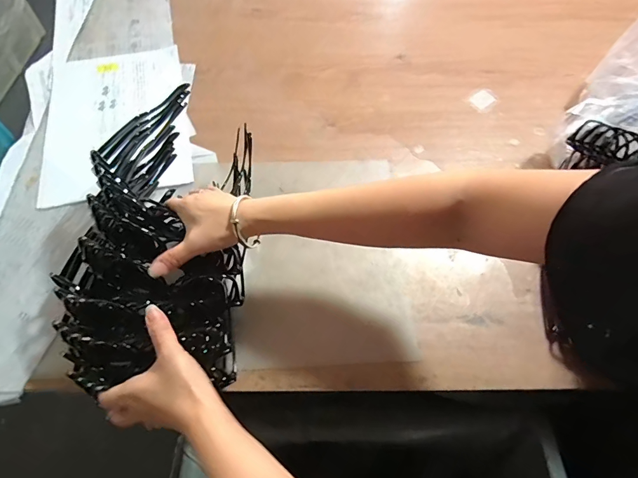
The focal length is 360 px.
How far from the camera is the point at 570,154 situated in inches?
21.25

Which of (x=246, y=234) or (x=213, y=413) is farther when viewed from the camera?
(x=246, y=234)

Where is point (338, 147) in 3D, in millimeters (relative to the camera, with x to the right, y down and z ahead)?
(30, -142, 555)

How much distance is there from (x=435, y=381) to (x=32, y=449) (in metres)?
1.56

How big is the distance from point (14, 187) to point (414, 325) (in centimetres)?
58.5

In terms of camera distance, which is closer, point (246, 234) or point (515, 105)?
point (246, 234)

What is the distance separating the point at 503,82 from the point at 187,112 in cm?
54.0

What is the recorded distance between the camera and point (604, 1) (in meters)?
0.74

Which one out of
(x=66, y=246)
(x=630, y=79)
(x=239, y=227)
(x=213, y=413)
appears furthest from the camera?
(x=630, y=79)

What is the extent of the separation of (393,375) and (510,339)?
15.5 cm

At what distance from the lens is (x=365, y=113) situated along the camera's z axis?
57.8cm

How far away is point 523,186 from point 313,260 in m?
0.26

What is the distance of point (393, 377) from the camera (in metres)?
0.41

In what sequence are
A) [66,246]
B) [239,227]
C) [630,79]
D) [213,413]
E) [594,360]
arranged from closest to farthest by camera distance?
1. [213,413]
2. [239,227]
3. [594,360]
4. [66,246]
5. [630,79]

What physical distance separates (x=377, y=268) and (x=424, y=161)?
0.20 m

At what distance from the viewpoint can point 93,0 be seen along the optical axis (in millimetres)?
704

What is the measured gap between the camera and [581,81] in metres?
0.64

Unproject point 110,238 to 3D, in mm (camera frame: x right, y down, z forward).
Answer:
(-228, -1, 391)

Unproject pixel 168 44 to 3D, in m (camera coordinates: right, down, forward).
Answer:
(-0.276, -0.357, 0.655)

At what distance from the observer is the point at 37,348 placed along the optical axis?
421 mm

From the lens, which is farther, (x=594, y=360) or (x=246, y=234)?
(x=594, y=360)

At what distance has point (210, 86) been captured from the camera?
60.6 centimetres

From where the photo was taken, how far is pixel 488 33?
2.244 feet
